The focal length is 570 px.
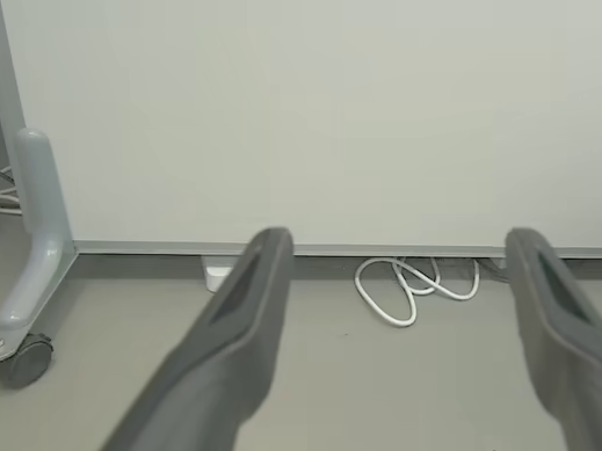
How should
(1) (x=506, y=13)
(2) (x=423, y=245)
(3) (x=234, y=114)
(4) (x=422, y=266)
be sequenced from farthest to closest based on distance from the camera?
(4) (x=422, y=266) → (2) (x=423, y=245) → (3) (x=234, y=114) → (1) (x=506, y=13)

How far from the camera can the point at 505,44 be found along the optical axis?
667mm

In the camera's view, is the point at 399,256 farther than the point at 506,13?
Yes

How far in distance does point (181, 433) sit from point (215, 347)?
0.01 metres

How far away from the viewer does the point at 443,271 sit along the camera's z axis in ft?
3.01

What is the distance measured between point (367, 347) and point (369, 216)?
0.18 meters

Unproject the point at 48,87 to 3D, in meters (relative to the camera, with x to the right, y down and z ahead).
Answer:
(-0.297, -0.167, 0.738)

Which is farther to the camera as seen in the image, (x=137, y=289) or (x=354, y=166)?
(x=137, y=289)

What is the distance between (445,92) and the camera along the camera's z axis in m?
0.71

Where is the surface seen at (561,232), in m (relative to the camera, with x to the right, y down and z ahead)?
(0.400, 0.011, 0.819)

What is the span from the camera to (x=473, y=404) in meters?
0.69

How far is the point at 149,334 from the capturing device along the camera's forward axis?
0.82 metres

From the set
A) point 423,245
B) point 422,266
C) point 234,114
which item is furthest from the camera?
point 422,266

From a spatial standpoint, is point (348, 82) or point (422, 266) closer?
point (348, 82)

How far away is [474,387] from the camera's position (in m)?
0.71

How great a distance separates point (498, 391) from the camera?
71.0 centimetres

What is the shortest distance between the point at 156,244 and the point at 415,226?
372mm

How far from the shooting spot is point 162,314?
84.6cm

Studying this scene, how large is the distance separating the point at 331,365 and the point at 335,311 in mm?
106

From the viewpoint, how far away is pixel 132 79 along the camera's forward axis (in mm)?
725

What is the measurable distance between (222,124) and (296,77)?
11.5 cm

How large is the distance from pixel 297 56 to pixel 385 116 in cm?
13.5

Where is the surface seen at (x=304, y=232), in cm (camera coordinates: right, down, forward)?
(0.8, 0.9, 83.6)
